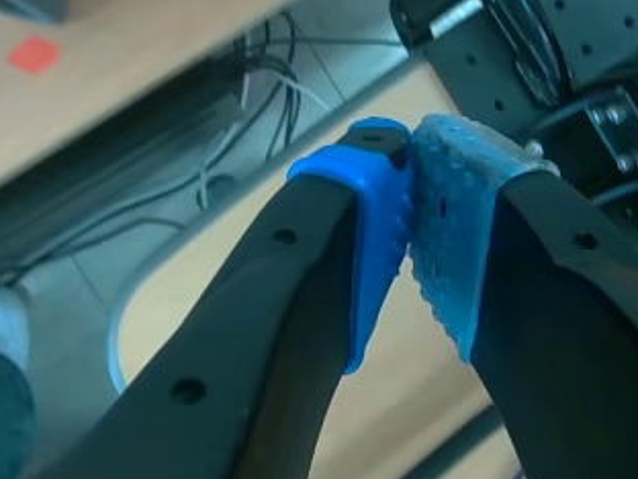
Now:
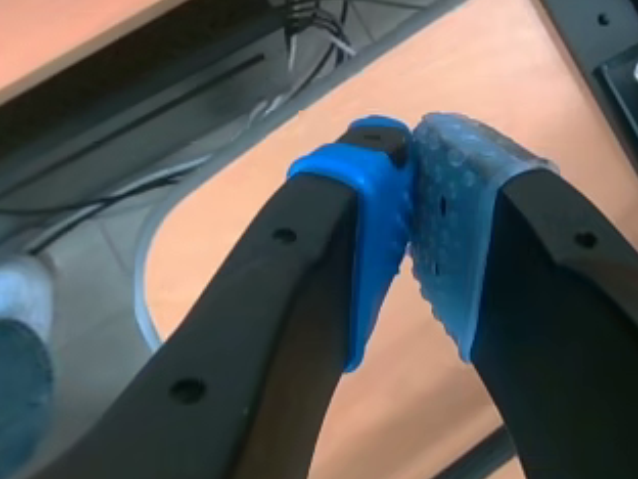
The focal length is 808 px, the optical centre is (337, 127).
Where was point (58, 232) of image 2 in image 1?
[32, 262]
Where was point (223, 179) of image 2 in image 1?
[181, 257]
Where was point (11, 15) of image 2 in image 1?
out of view
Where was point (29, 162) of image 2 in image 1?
[6, 227]
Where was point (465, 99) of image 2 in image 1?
hidden
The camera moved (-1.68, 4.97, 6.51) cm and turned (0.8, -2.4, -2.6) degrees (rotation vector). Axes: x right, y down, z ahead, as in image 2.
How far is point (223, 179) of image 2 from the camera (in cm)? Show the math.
Match in image 1: (181, 257)
Lens distortion: small
Corrected for the turn = (181, 257) rotated by (-0.8, 2.4, 2.6) degrees = (210, 261)
Shift in y = 261 - 179 = 82 px
Pixels from centre = 261 - 127 = 134 px
Depth = (focal length * move down - pixels from centre * move ahead) / shift = (808 * 4.97 - 134 * 6.51) / 82 = (4015.76 - 872.34) / 82 = 3143.42 / 82 = 38.3 cm
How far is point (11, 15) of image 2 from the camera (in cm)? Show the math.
Match in image 1: out of view, so can't triangulate
Depth: about 39.2 cm
